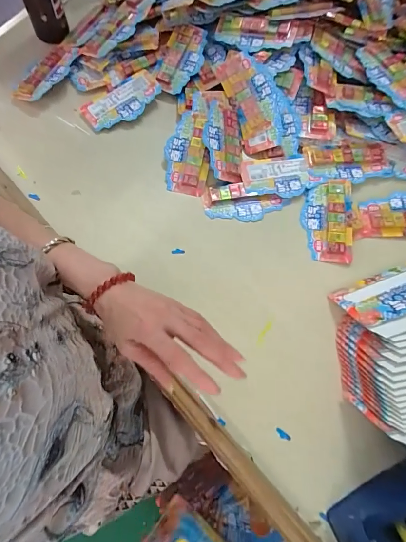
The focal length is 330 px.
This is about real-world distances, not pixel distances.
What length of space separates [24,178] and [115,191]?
152 mm

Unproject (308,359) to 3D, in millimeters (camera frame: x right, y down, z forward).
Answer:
(144, 118, 472)

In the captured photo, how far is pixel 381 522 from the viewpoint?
14.80 inches

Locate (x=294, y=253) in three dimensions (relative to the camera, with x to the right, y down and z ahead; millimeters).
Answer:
(142, -32, 527)

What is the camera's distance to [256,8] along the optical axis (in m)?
0.582

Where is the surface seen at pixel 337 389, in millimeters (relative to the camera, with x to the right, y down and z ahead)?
(181, 157, 471)

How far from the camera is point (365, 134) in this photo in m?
0.581

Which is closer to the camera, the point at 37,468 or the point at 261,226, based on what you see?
the point at 37,468

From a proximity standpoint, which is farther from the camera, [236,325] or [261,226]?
[261,226]

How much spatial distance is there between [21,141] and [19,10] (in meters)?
0.264

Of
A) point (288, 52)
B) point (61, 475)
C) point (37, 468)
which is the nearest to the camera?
point (37, 468)

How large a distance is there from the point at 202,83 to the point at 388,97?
328 mm

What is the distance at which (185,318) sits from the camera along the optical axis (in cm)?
32.8

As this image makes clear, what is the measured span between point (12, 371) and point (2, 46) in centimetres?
72.6

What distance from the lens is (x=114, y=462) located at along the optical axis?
0.396m

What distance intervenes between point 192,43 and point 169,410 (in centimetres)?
65.0

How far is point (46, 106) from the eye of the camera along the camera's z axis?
1.908 ft

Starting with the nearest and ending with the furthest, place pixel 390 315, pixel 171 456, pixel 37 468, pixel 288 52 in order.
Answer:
pixel 37 468 < pixel 390 315 < pixel 171 456 < pixel 288 52

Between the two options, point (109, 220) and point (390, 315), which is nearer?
point (390, 315)

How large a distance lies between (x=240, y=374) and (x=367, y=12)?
692 millimetres

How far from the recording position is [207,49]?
1.972 ft

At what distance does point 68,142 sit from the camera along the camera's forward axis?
21.84 inches

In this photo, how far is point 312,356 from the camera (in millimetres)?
474
